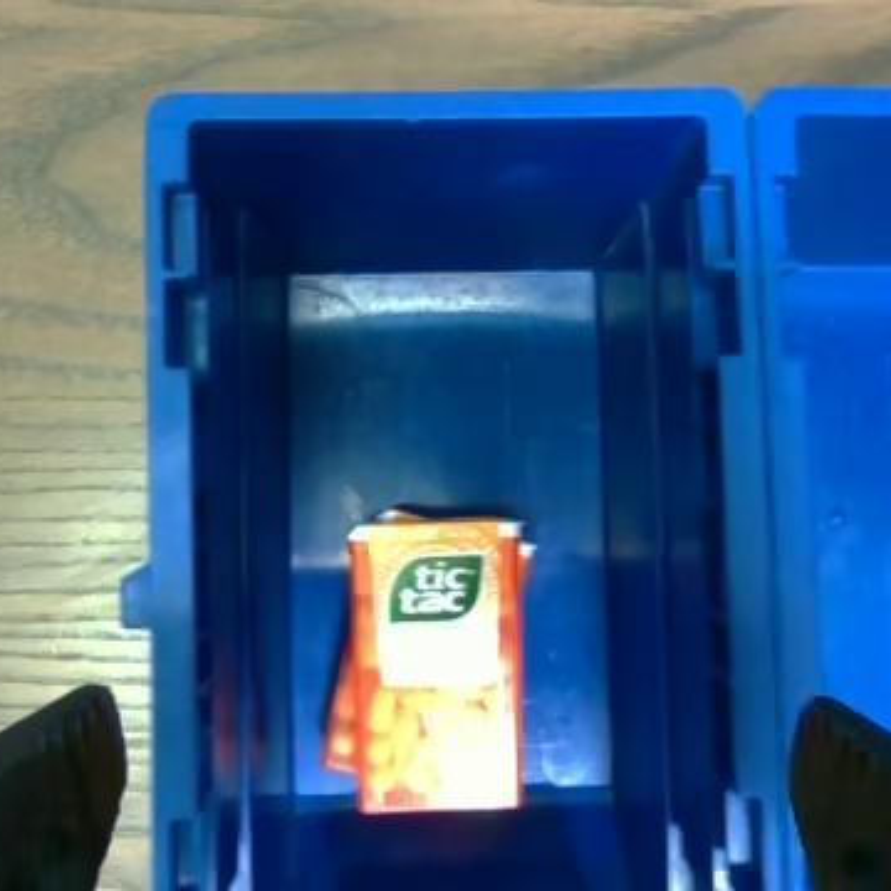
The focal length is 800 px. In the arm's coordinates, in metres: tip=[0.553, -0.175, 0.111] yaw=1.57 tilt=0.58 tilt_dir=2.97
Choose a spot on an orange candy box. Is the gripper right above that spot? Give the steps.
Orange candy box: pixel (436, 667)
Going straight down, the gripper lands at: (426, 661)
Error right in the image: about 0.003 m
Error up in the image: about -0.001 m
Image right, in the arm's axes = (cos(yaw), sin(yaw)) = (cos(1.57), sin(1.57)) = (0.001, 1.000)
Image up, in the arm's axes = (-sin(yaw), cos(yaw)) = (-1.000, 0.001)
Move = error right * image right + error up * image up = 0.003 * (0.001, 1.000) + (-0.001) * (-1.000, 0.001) = (0.001, 0.003) m
New position = tip + move = (0.553, -0.175) + (0.001, 0.003) = (0.554, -0.172) m
Distance to move = sqrt(0.001^2 + 0.003^2) = 0.003 m
Lined up (within 0.02 m)? 0.003 < 0.02, so yes
